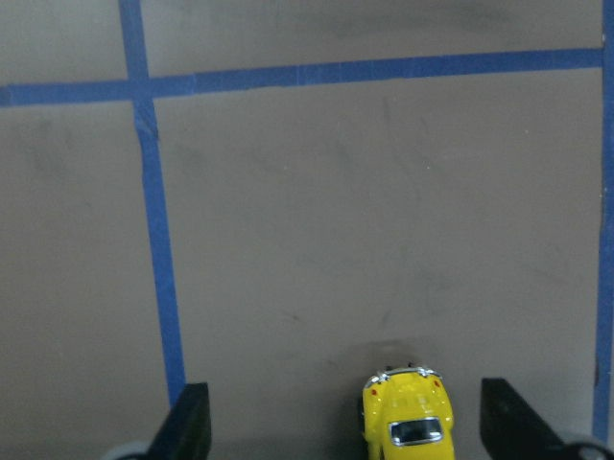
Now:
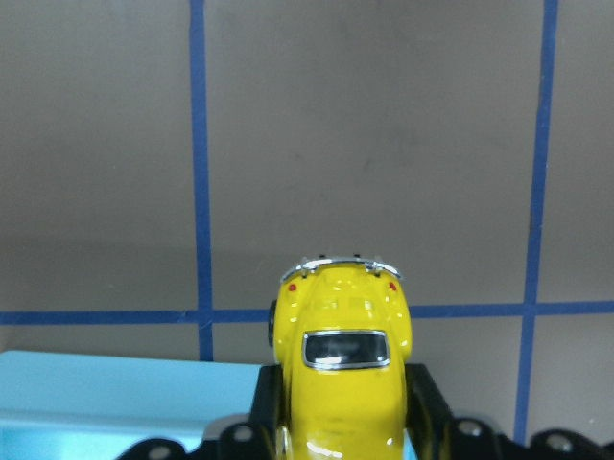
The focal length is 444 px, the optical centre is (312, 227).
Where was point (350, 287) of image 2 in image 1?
moved
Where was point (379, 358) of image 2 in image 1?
moved
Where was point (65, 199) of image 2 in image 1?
out of view
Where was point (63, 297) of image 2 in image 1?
out of view
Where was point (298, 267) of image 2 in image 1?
moved
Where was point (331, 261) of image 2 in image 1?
moved
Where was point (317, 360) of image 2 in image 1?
moved
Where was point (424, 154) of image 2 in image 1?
[457, 300]
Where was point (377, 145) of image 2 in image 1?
[396, 294]
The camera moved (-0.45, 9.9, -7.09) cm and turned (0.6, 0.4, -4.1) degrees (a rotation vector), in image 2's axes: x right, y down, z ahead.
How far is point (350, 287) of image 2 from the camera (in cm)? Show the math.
Match in image 1: it moved, so can't triangulate
Depth ≈ 15.6 cm
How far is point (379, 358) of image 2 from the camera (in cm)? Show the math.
Match in image 1: it moved, so can't triangulate
Depth ≈ 14.1 cm
